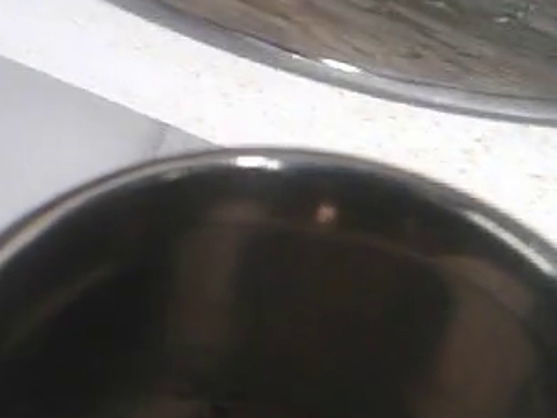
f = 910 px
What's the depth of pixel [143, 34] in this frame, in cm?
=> 36.9 cm
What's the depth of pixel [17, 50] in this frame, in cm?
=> 45.1 cm
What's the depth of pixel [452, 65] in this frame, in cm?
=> 18.9 cm
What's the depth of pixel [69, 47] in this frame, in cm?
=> 42.0 cm
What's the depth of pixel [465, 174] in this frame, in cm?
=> 38.8 cm
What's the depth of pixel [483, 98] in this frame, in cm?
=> 18.5 cm
